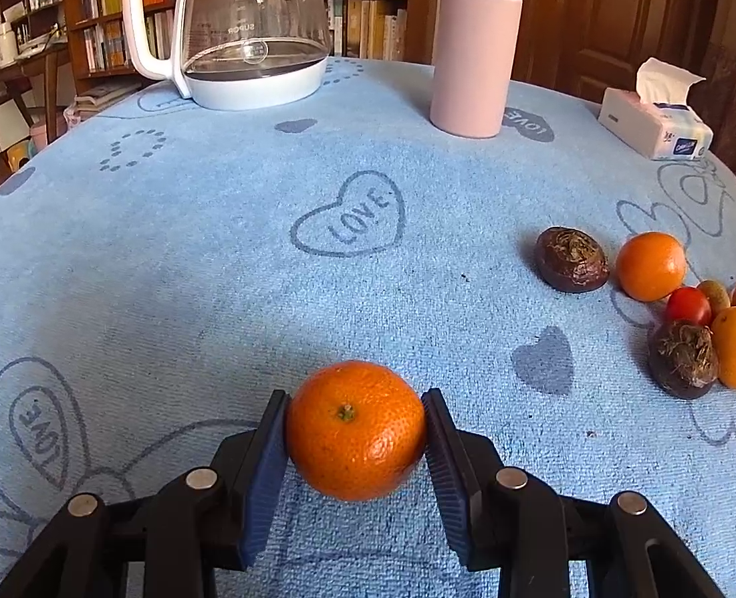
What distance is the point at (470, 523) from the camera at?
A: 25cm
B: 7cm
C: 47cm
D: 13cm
B
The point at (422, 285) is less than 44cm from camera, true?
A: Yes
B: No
A
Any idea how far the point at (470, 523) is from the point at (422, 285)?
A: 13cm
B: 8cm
A
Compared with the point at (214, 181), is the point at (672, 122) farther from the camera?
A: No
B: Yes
B
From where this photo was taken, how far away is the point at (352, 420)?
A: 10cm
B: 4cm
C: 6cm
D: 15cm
A
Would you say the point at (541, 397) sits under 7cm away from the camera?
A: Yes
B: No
B
